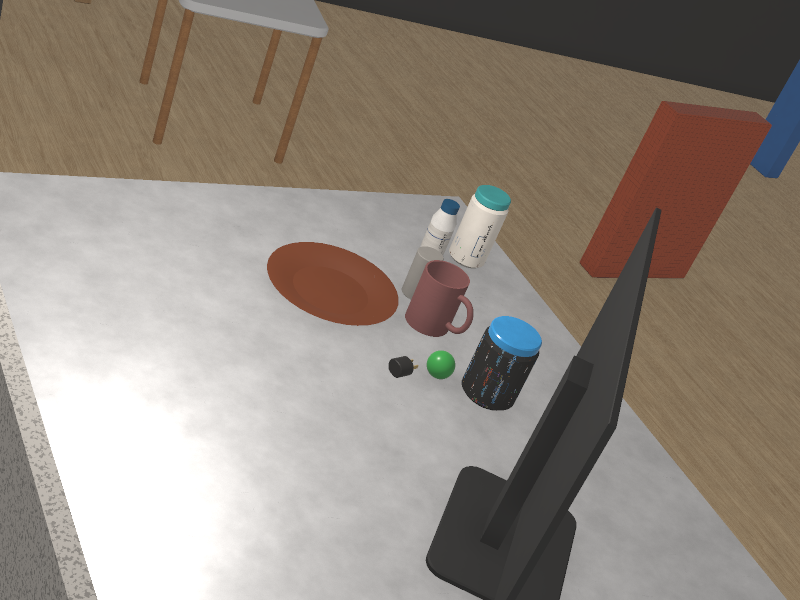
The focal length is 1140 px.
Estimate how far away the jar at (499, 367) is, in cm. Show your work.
Actual span ≈ 13.8 cm
Edges: (480, 406), (522, 321)
Apparent span = sqrt((522 - 480)^2 + (406 - 321)^2) = 95 px
Depth = focal length * actual span / apparent span = 1140 * 13.8 / 95 = 165.6 cm
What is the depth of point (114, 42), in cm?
384.2
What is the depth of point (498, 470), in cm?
156.4
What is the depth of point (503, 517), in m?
1.395
